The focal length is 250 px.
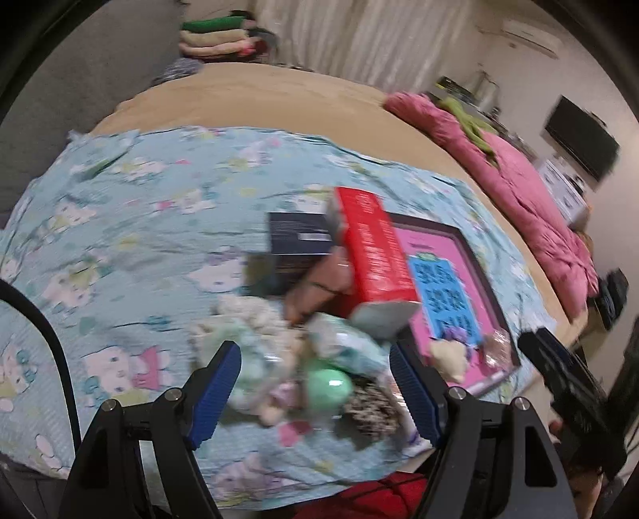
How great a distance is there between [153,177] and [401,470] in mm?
582

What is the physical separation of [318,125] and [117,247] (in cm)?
60.9

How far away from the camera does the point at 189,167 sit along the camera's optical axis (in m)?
0.381

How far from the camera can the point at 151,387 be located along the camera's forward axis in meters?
0.185

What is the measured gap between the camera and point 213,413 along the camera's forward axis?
3.08 inches

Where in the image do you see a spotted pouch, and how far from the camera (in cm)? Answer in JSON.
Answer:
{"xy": [372, 411], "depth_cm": 20.4}

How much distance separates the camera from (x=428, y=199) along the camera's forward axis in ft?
1.763

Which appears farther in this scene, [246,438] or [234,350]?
[246,438]

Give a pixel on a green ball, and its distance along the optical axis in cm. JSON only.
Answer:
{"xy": [328, 381], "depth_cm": 19.8}

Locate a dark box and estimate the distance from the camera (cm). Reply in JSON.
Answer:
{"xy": [300, 236], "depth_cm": 27.1}

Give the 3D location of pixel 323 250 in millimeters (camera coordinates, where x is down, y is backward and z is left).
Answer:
(-32, -264, -7)

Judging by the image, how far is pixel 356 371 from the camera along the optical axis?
0.690 feet

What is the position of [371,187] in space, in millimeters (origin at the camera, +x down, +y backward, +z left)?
(-198, -491, -116)

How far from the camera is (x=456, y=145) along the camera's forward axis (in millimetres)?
804

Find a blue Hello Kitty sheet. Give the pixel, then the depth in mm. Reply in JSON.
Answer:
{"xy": [132, 224], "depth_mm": 279}

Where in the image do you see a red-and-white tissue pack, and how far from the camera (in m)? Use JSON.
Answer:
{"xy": [376, 256], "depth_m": 0.248}

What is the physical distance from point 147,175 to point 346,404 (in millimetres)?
477

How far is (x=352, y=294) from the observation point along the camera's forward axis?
0.751 feet

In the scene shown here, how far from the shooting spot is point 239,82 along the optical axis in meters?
0.760

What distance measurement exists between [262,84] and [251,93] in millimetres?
205

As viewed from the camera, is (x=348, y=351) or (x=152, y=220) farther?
(x=152, y=220)

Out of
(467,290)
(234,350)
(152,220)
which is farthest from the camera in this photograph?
(467,290)
